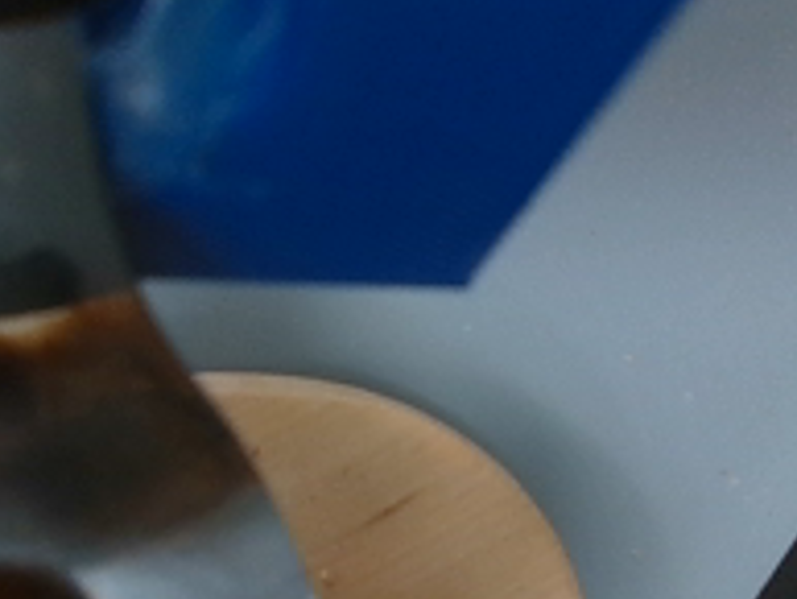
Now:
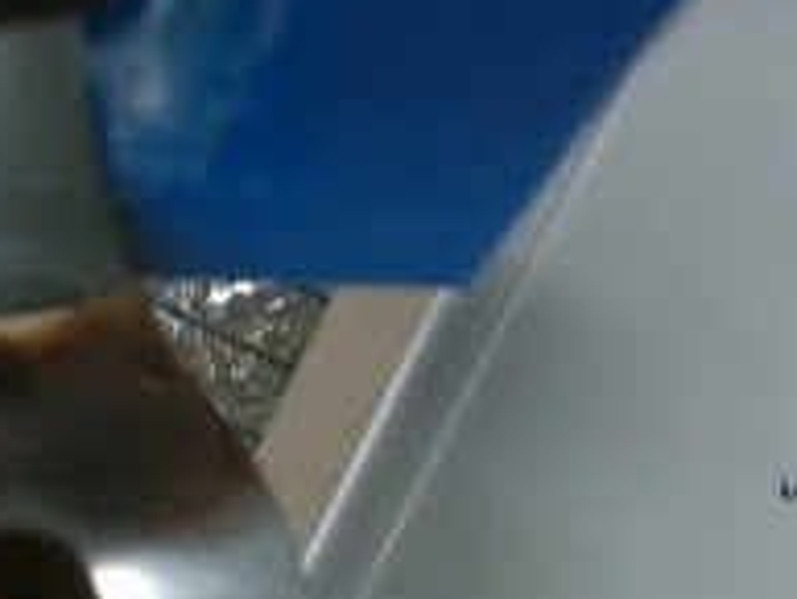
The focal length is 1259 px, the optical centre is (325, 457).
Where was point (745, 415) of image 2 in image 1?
out of view
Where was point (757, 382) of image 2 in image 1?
out of view
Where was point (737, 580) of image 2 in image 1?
out of view
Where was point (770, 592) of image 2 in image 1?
out of view
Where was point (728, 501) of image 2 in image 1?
out of view
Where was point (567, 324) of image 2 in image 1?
out of view
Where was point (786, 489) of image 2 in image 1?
out of view
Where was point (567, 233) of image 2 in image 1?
out of view
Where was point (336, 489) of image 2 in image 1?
out of view
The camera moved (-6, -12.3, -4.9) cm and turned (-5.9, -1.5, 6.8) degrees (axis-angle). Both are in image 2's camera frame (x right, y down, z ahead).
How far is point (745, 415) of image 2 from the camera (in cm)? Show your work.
In image 1: out of view, so can't triangulate
Depth by eye: about 20.0 cm
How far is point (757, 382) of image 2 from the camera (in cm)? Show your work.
In image 1: out of view, so can't triangulate
Depth by eye: about 19.8 cm
